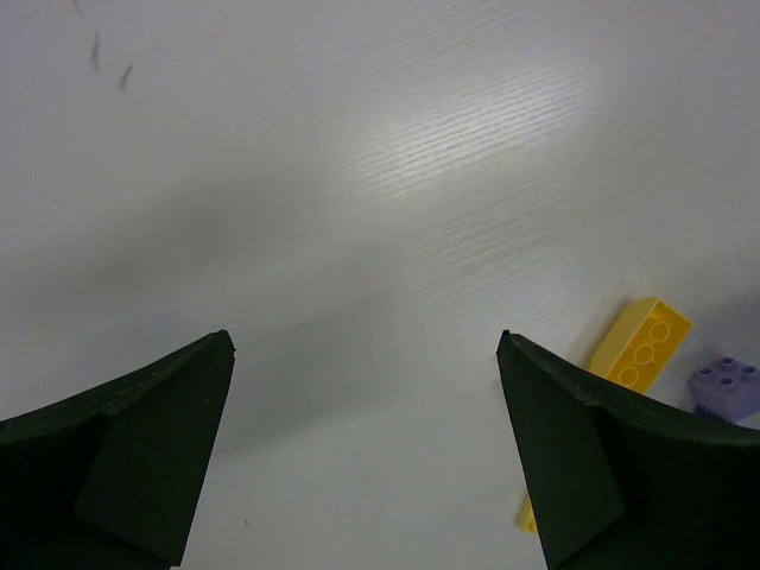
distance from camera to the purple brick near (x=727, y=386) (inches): 11.0
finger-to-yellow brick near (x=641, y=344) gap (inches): 8.0
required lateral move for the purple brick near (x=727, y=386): right
